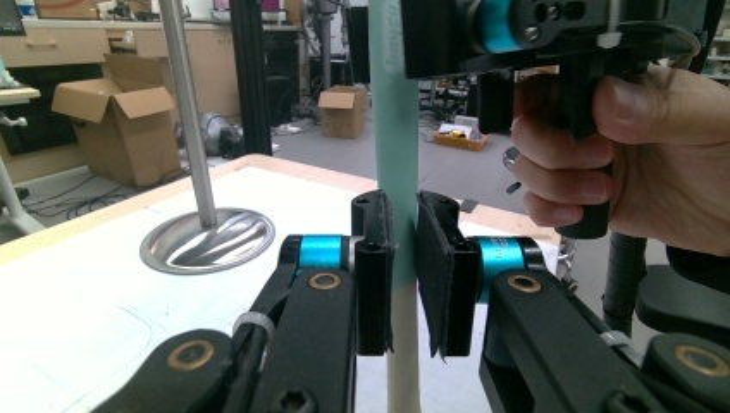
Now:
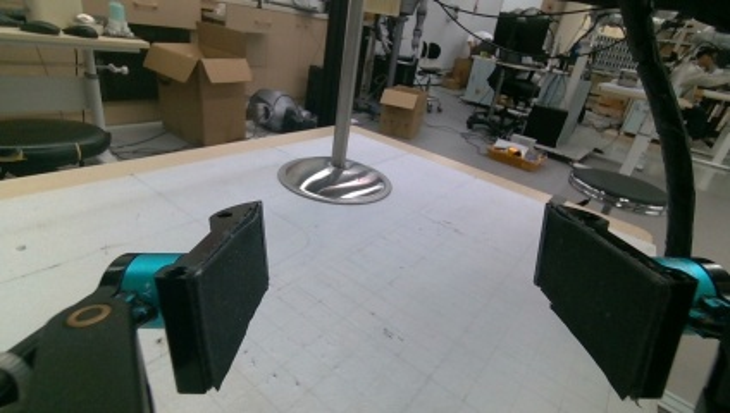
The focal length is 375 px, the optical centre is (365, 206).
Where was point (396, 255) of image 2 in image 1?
hidden
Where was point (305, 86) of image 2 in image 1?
[238, 102]
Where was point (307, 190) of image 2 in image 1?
[174, 263]
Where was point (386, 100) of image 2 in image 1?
[324, 104]
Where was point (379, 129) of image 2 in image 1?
[323, 134]
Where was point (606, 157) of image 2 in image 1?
hidden
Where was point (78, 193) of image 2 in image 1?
out of view
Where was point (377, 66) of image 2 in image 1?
[314, 68]
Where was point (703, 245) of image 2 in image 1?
hidden
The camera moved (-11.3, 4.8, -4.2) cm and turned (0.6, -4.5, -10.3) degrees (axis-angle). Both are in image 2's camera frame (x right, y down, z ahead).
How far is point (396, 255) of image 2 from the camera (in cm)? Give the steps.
Match in image 1: hidden, so can't triangulate
Depth ≈ 35.8 cm
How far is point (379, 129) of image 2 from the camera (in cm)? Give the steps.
Match in image 1: (323, 134)
Lens distortion: small
With the camera's turn undone = (323, 134) rotated by (-0.6, 4.5, 10.3) degrees = (366, 135)
Shift in x = 366 - 379 = -13 px
Pixels from centre = 366 - 365 = 1 px
Depth = (focal length × move right - pixels from centre × move ahead) / shift = (375 × (-11.3) - 1 × (-4.2)) / (-13) = (-4237.5 - (-4.2)) / (-13) = -4233.3 / (-13) = 325.6 cm
